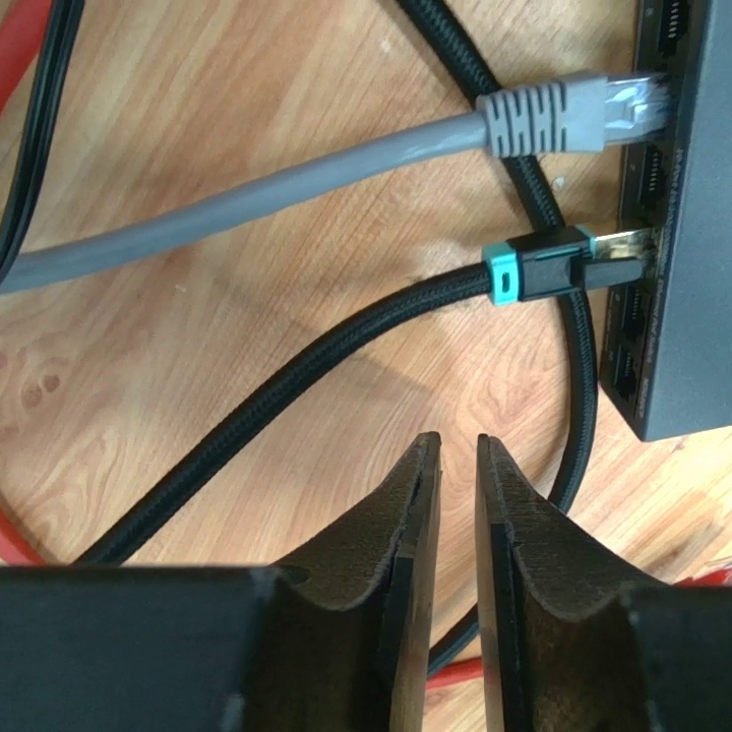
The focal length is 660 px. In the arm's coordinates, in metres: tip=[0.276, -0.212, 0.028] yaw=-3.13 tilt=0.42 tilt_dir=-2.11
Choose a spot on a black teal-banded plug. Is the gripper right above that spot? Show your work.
Black teal-banded plug: at (549, 266)
Going straight down, the gripper lands at: (439, 407)
Error right in the image ~ 0.019 m
Error up in the image ~ 0.042 m
Image right, in the arm's axes = (cos(yaw), sin(yaw)) = (cos(-3.13), sin(-3.13)) = (-1.000, -0.012)
Image up, in the arm's axes = (-sin(yaw), cos(yaw)) = (0.012, -1.000)
Move = error right * image right + error up * image up = 0.019 * (-1.000, -0.012) + 0.042 * (0.012, -1.000) = (-0.018, -0.042) m
New position = tip + move = (0.276, -0.212) + (-0.018, -0.042) = (0.258, -0.254) m
Length of the move = sqrt((-0.018)**2 + (-0.042)**2) = 0.046 m
Lined up (within 0.02 m)? 0.046 >= 0.02, so no
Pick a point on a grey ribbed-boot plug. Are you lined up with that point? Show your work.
Grey ribbed-boot plug: at (556, 117)
Going straight down, the gripper lands at: (439, 407)
Error right in the image ~ 0.019 m
Error up in the image ~ 0.071 m
Image right, in the arm's axes = (cos(yaw), sin(yaw)) = (cos(-3.13), sin(-3.13)) = (-1.000, -0.012)
Image up, in the arm's axes = (-sin(yaw), cos(yaw)) = (0.012, -1.000)
Move = error right * image right + error up * image up = 0.019 * (-1.000, -0.012) + 0.071 * (0.012, -1.000) = (-0.018, -0.071) m
New position = tip + move = (0.276, -0.212) + (-0.018, -0.071) = (0.258, -0.283) m
Length of the move = sqrt((-0.018)**2 + (-0.071)**2) = 0.073 m
Lined up (within 0.02 m)? 0.073 >= 0.02, so no
